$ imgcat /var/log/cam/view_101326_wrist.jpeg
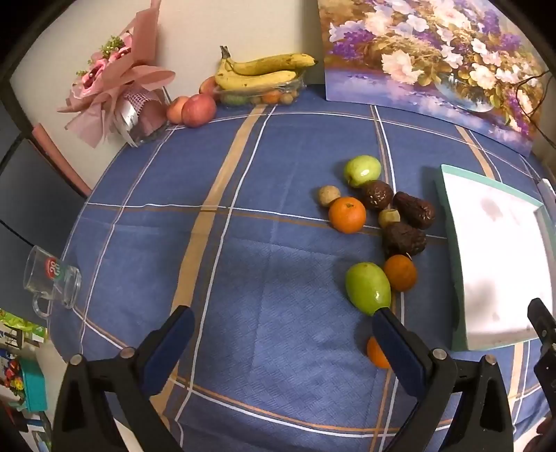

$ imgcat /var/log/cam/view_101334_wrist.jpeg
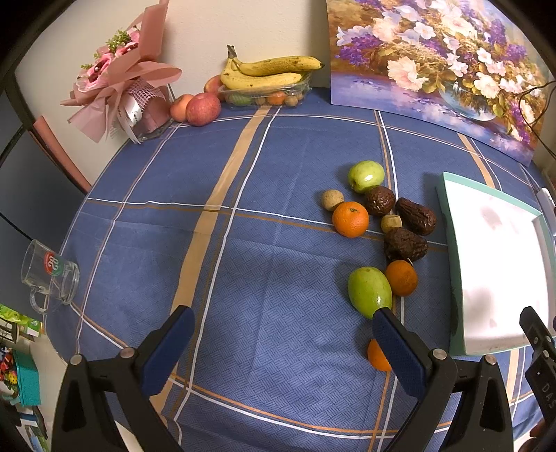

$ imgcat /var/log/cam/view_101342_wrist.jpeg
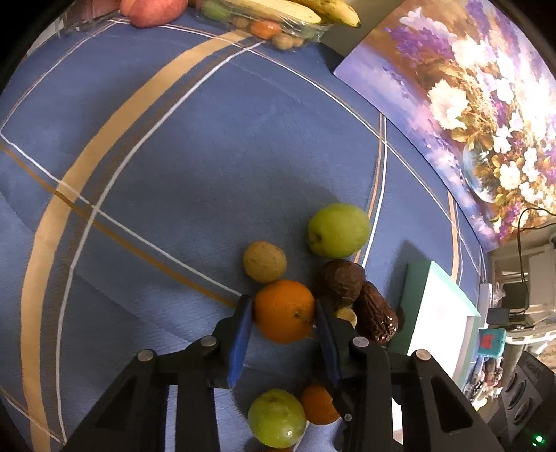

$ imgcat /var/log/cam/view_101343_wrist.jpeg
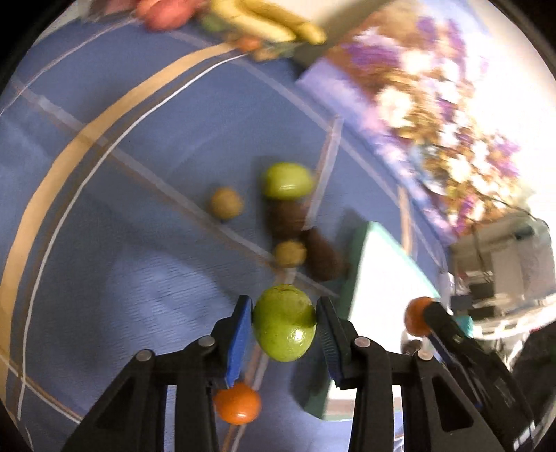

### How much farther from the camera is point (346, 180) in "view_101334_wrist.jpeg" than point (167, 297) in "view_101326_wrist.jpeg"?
4.0 cm

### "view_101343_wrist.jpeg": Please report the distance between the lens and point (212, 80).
around 19.2 cm

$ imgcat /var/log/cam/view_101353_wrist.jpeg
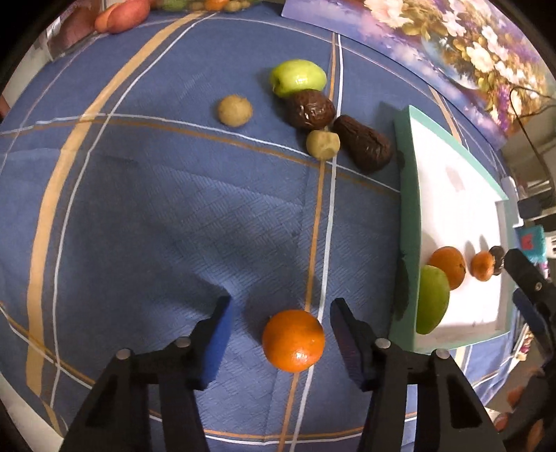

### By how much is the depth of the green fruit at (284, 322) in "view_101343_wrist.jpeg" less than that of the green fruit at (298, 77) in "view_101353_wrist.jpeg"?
2.3 cm

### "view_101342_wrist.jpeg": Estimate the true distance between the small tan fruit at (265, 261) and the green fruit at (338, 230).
around 5.0 cm

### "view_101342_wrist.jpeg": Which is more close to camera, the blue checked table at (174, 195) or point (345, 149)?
the blue checked table at (174, 195)

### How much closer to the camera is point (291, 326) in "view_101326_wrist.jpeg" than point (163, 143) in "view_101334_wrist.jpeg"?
18.4 cm

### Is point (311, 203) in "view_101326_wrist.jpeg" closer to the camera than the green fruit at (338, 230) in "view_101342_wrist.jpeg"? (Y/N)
N

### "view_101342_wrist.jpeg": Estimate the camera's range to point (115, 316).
around 9.4 cm

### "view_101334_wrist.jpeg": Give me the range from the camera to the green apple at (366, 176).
around 22.5 cm

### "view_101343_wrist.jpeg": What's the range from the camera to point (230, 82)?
around 20.6 cm

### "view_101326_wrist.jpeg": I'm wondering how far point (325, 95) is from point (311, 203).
around 30.5 cm

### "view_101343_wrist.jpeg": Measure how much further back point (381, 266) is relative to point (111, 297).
around 17.1 cm

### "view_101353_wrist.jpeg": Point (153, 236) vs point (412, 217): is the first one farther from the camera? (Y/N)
N

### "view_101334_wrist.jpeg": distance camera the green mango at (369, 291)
around 16.7 cm

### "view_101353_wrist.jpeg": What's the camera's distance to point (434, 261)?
around 14.6 cm

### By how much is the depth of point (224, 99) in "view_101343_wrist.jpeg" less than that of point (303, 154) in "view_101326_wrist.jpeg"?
8.8 cm

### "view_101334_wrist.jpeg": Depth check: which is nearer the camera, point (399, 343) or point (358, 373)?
point (399, 343)

